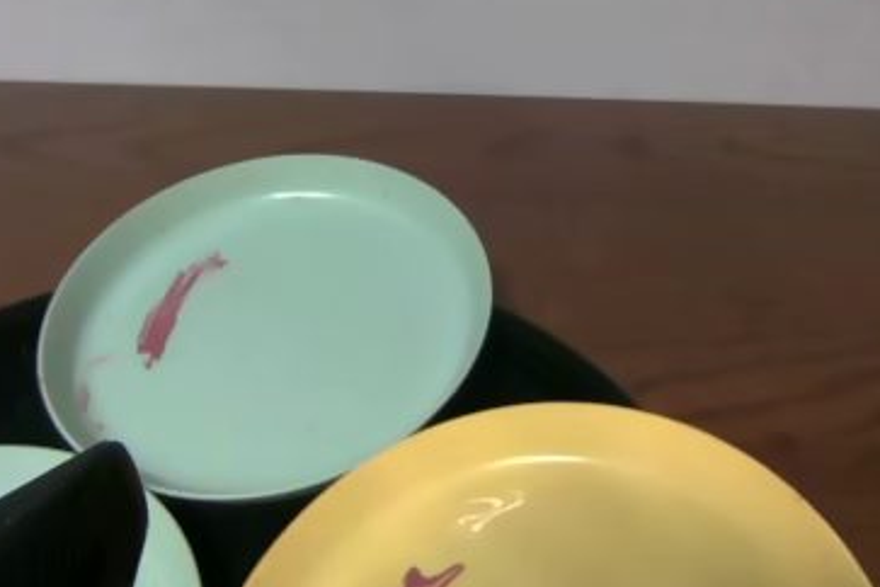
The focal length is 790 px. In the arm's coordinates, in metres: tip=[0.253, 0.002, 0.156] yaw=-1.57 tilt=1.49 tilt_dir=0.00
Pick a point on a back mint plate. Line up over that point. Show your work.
Back mint plate: pixel (260, 318)
Where the gripper would land: below the image
Error right in the image ≈ -0.102 m
Error up in the image ≈ 0.204 m
Image right, in the arm's axes = (cos(yaw), sin(yaw)) = (cos(-1.57), sin(-1.57)) = (0.001, -1.000)
Image up, in the arm's axes = (-sin(yaw), cos(yaw)) = (1.000, 0.001)
Move = error right × image right + error up × image up = -0.102 × (0.001, -1.000) + 0.204 × (1.000, 0.001) = (0.204, 0.102) m
Goal = tip + move = (0.253, 0.002) + (0.204, 0.102) = (0.457, 0.104) m
Distance to move = √(0.204² + 0.102²) = 0.228 m
Lined up to begin with (within 0.02 m)? 0.228 ≥ 0.02, so no
